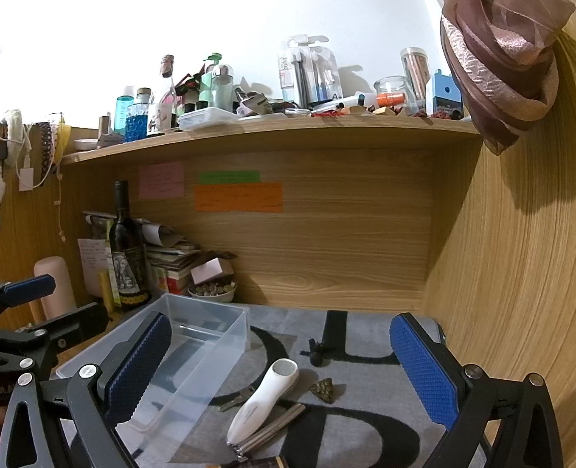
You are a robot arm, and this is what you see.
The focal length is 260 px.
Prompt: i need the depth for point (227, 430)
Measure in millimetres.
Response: 232

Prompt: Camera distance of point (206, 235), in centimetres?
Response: 59.4

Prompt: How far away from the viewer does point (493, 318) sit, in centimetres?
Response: 22.4

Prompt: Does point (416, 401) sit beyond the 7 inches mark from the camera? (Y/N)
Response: Y

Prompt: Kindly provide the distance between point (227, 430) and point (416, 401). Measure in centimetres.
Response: 24.1

